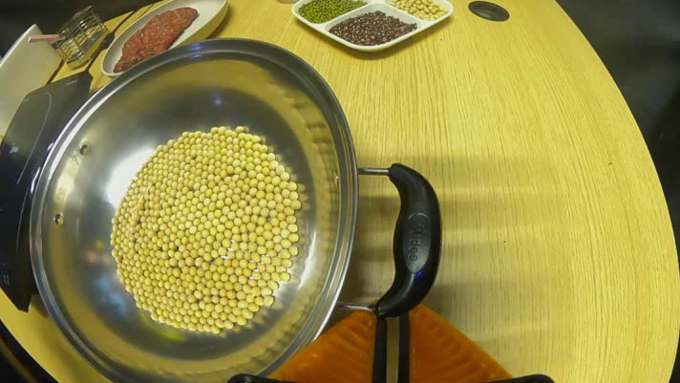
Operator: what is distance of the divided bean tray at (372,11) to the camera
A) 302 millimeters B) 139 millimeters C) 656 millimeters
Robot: A) 302 millimeters
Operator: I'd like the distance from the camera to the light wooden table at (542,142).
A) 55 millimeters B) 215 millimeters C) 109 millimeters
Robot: B) 215 millimeters
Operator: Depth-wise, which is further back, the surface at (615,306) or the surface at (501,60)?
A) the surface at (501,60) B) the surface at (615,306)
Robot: A) the surface at (501,60)
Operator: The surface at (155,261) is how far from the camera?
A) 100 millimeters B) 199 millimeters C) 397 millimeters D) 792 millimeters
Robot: B) 199 millimeters
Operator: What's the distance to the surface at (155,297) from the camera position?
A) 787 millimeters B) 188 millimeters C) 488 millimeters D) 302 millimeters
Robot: B) 188 millimeters
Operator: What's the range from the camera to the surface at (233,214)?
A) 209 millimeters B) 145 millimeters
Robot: A) 209 millimeters
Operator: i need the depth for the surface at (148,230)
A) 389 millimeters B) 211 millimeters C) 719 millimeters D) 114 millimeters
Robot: B) 211 millimeters
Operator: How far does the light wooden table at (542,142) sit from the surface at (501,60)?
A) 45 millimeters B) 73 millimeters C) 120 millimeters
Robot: C) 120 millimeters
